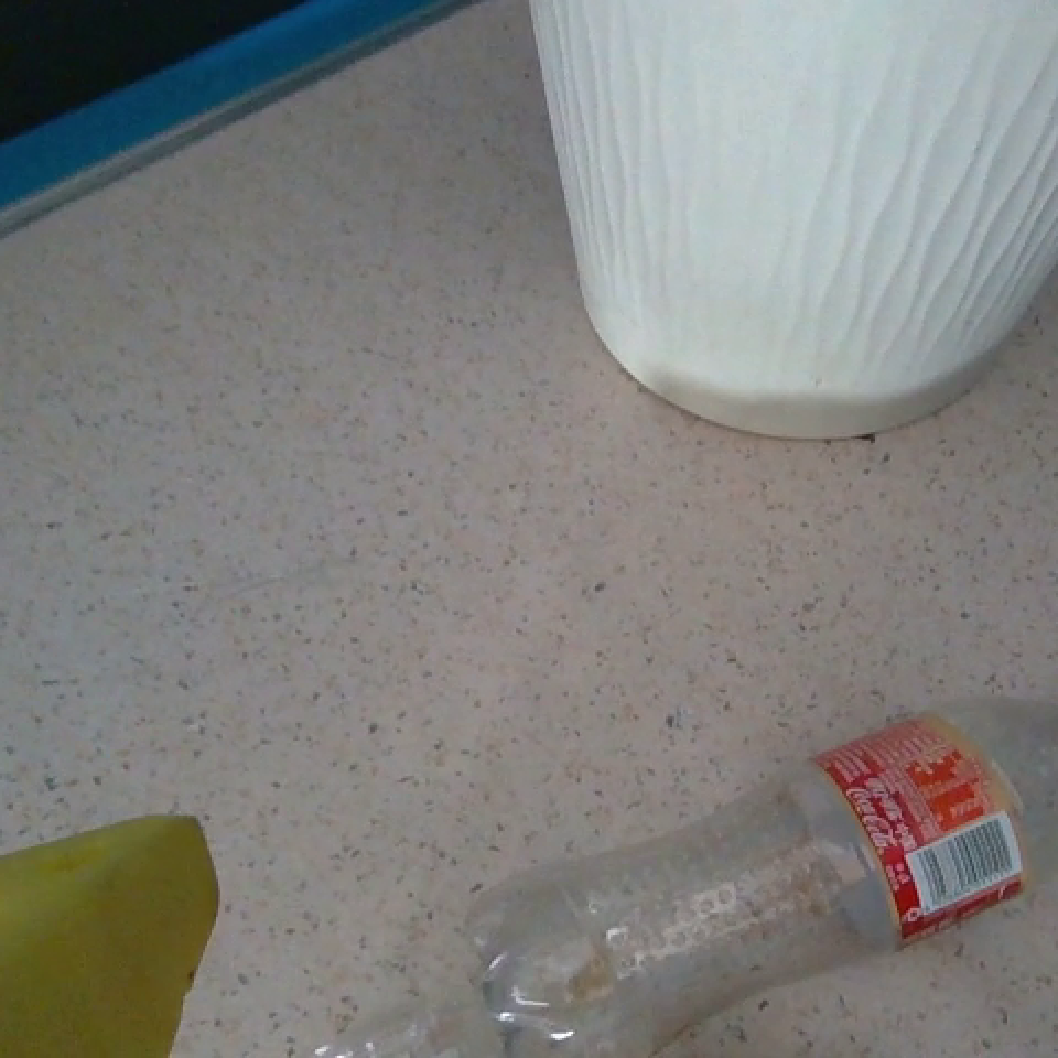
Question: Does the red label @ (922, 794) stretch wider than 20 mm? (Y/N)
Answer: Y

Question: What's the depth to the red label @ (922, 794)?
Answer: 25.3 cm

